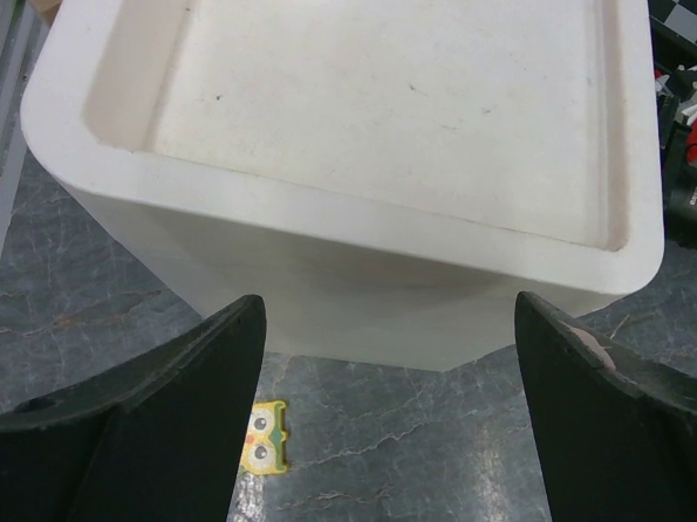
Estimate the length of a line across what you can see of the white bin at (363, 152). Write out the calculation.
True size ≈ 19.2 cm
Opposite edges: (42, 165), (658, 165)
Size in pixels = 658 - 42 = 616 px
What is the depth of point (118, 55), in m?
0.145
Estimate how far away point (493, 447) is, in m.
0.380
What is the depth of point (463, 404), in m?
0.388
